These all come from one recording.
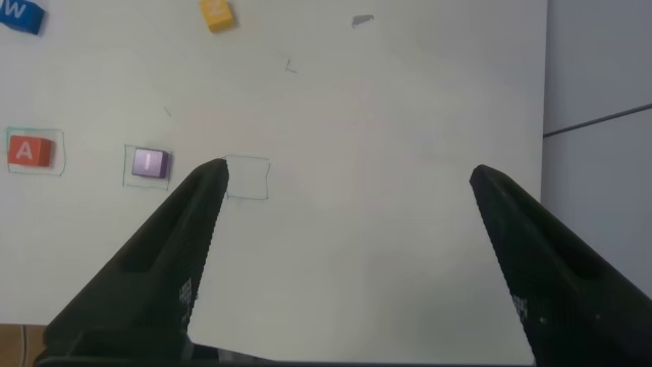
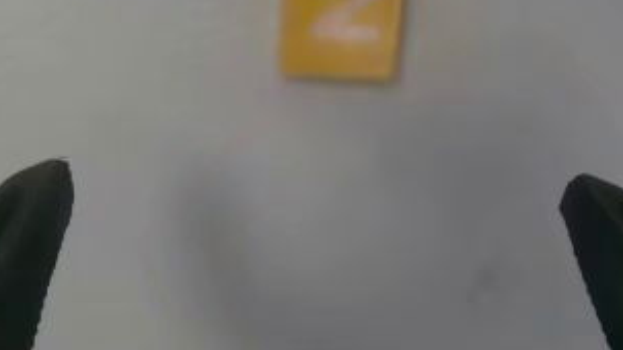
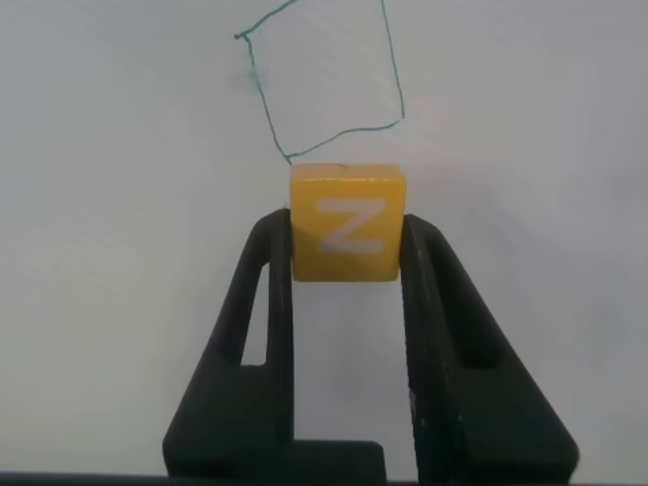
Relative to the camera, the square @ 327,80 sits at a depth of 15.2 cm.
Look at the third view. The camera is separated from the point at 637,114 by 16.4 cm.
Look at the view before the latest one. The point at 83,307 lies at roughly 20.2 cm from the camera.
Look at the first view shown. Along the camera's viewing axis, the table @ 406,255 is 38.8 cm out.
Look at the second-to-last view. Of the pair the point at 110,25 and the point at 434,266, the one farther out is the point at 434,266.
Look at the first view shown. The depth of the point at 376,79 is 39.5 cm.
